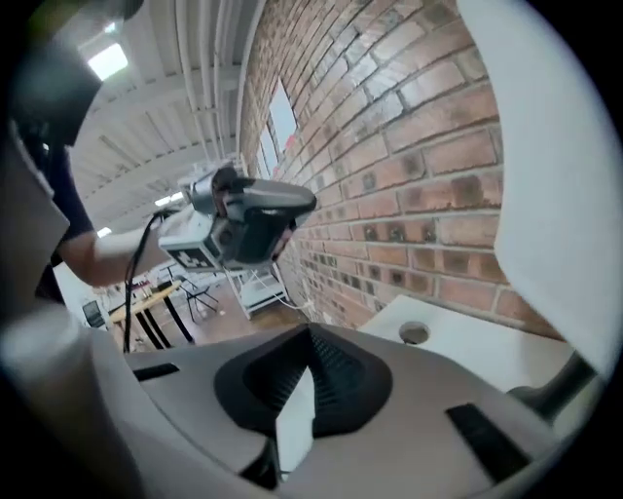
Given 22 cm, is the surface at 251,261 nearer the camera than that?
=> yes
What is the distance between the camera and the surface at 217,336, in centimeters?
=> 141.5
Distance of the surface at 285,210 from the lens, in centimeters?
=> 16.3
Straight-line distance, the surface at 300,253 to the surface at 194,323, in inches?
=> 87.8
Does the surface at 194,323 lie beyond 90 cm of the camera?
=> yes
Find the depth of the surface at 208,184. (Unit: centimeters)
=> 12.3
